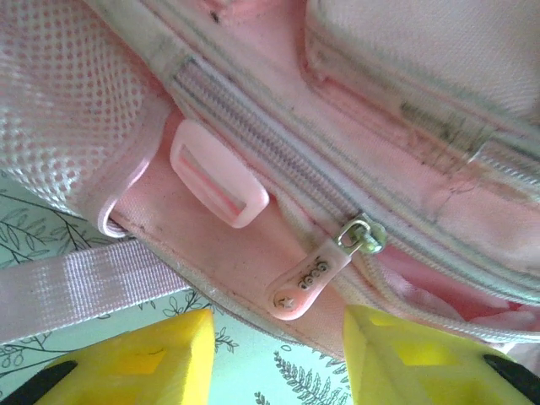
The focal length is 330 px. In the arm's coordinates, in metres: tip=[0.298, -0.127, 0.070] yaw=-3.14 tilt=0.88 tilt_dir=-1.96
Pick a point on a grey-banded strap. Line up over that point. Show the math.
Grey-banded strap: at (53, 293)
Going straight down, the gripper lands at: (275, 323)
Error right in the picture ≈ -0.065 m
Error up in the picture ≈ 0.010 m
Picture right, in the arm's axes = (cos(yaw), sin(yaw)) = (cos(-3.14), sin(-3.14)) = (-1.000, -0.002)
Picture up, in the arm's axes = (-sin(yaw), cos(yaw)) = (0.002, -1.000)
Move = error right * picture right + error up * picture up = -0.065 * (-1.000, -0.002) + 0.010 * (0.002, -1.000) = (0.065, -0.010) m
New position = tip + move = (0.298, -0.127) + (0.065, -0.010) = (0.363, -0.137) m
Distance to move = sqrt(0.065^2 + (-0.010)^2) = 0.066 m
Lined up already (within 0.02 m)? 0.066 >= 0.02, so no
